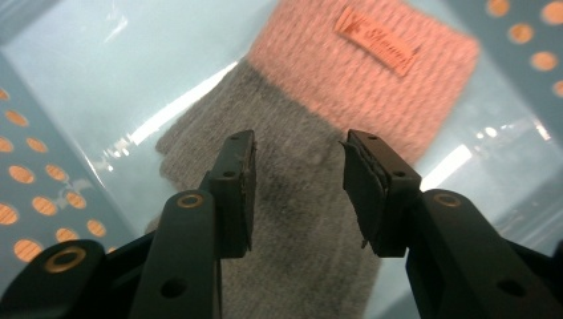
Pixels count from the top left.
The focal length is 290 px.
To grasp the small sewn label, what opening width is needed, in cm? About 1.5 cm.
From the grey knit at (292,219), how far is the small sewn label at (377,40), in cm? About 9.6 cm.
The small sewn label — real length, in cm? About 4.1 cm.
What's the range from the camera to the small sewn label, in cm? About 13.9 cm.
